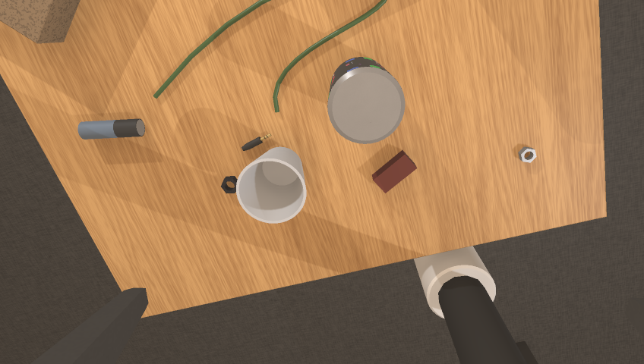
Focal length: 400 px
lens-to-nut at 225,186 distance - 493 millimetres
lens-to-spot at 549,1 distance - 408 millimetres
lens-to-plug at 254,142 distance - 469 millimetres
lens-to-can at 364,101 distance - 333 millimetres
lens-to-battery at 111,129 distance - 457 millimetres
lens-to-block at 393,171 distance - 464 millimetres
